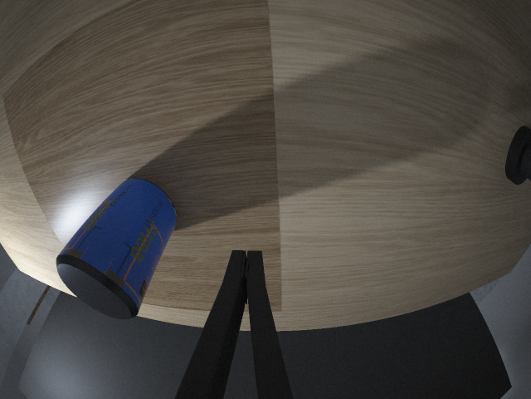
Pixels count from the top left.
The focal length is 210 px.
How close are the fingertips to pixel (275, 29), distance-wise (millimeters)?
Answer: 154 mm, roughly.
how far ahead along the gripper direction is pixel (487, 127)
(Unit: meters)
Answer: Something like 0.098 m.
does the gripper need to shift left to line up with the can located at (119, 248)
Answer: Yes.
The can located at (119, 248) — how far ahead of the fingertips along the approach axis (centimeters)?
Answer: 0.9 cm forward.
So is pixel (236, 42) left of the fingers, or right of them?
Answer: From what I can see, left.
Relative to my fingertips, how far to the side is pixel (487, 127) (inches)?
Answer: Just about 10.4 in to the right.
